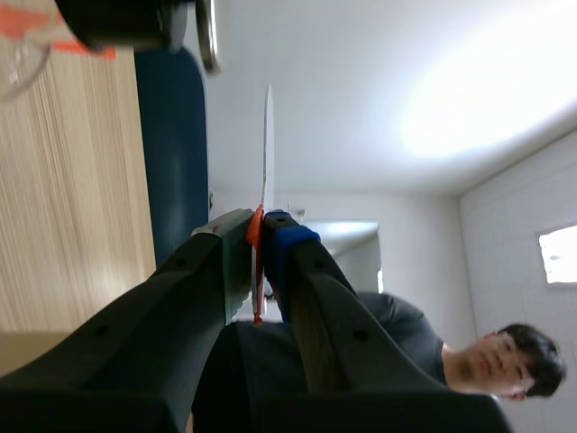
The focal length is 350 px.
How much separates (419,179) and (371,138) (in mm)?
794

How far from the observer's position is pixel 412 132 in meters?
1.95

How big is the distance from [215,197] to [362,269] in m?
1.34

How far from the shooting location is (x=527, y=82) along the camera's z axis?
5.019 feet

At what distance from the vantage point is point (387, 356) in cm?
6.1

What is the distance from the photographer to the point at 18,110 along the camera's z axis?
0.23 m

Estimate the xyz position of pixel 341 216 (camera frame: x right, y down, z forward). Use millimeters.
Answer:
(380, 13, 2844)

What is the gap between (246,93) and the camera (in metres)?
1.60

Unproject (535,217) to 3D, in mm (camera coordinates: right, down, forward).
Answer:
(1491, 21, 2148)

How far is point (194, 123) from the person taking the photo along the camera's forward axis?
567 millimetres

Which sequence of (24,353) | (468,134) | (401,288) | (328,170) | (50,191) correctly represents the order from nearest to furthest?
(24,353) < (50,191) < (468,134) < (328,170) < (401,288)

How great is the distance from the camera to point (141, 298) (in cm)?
7.1

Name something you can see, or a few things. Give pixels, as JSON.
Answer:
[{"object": "cap", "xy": [206, 32]}, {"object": "person", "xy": [398, 334]}, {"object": "disc", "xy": [268, 150]}]

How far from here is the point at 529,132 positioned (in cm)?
193.3

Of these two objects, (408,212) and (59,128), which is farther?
(408,212)

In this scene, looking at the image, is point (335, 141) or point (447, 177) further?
point (447, 177)

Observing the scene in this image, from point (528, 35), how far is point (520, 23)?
0.09 m

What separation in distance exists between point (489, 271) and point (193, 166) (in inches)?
101.76
